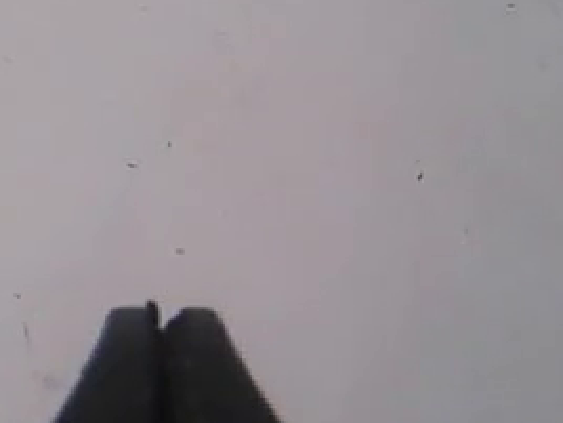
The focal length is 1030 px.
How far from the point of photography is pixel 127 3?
14.52 inches

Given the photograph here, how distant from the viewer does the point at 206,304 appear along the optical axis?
0.278m

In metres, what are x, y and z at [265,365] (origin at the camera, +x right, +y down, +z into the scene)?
(-0.004, 0.038, 0.267)

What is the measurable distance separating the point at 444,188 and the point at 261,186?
0.179ft

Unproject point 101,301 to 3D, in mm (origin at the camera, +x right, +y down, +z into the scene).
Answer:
(-48, 24, 274)

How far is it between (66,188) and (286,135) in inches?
2.85

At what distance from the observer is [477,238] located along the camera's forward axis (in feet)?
1.004

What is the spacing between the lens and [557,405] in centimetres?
27.0

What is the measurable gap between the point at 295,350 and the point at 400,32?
14.6cm

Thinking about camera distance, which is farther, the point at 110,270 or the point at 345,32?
the point at 345,32

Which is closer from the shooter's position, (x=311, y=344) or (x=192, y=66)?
(x=311, y=344)

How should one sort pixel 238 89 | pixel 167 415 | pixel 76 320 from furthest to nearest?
pixel 238 89 → pixel 76 320 → pixel 167 415

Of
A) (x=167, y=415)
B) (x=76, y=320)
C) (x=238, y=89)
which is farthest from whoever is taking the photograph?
(x=238, y=89)

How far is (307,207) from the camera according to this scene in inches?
12.08

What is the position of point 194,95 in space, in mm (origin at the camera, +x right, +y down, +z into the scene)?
(-28, -38, 336)

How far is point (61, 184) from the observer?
0.302 m

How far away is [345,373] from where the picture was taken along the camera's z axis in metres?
0.269

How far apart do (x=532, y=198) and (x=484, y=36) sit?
7.9 cm

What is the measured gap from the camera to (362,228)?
11.94 inches

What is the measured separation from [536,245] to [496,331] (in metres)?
0.036

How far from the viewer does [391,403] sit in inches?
10.41

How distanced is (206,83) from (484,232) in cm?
10.0

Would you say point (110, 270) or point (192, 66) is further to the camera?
point (192, 66)
